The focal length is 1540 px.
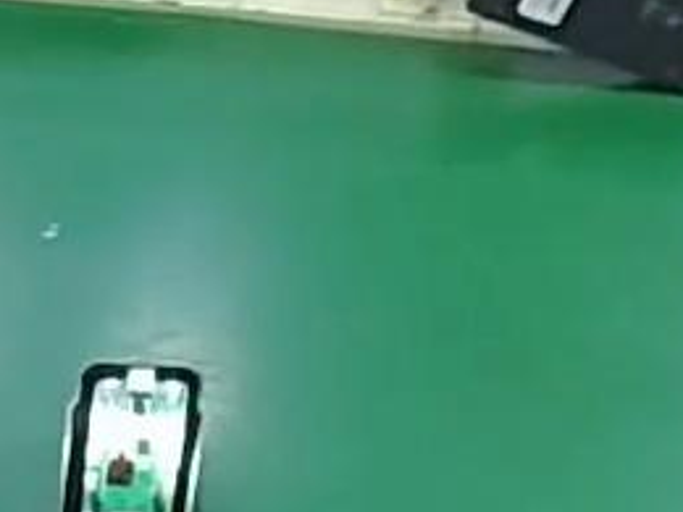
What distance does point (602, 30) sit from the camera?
730mm

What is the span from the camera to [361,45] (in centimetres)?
81.9

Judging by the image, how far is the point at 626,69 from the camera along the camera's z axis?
0.740 meters

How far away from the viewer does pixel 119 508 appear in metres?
0.506

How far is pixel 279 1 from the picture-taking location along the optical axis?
31.84 inches
